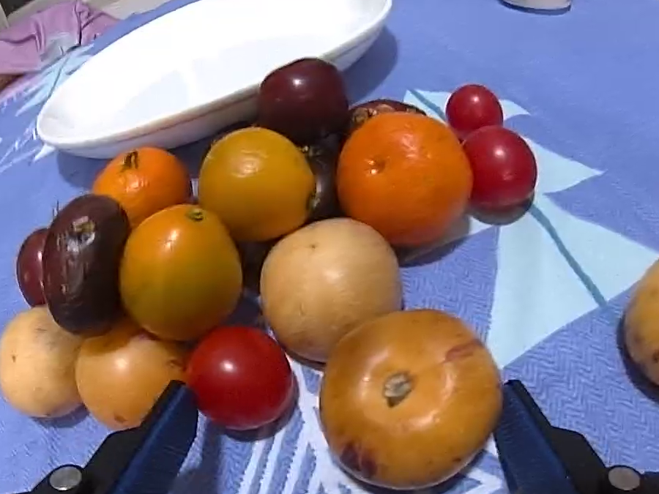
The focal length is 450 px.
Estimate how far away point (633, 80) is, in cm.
22.1
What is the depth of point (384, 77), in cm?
25.3
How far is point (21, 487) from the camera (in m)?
0.121
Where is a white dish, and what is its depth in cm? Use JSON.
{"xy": [220, 45], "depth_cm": 32.6}
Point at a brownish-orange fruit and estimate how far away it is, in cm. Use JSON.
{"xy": [411, 397], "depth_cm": 9.3}
